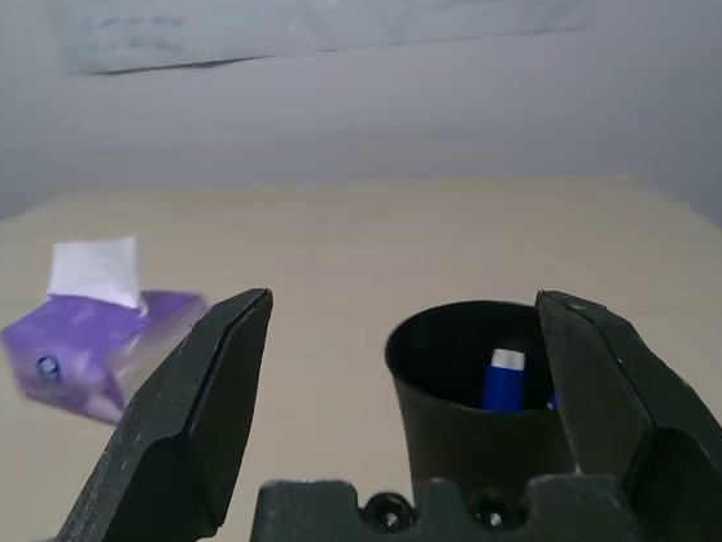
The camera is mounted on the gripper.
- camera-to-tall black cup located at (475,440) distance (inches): 7
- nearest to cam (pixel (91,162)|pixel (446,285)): pixel (446,285)
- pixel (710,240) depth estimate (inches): 25
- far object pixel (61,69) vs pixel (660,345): pixel (61,69)
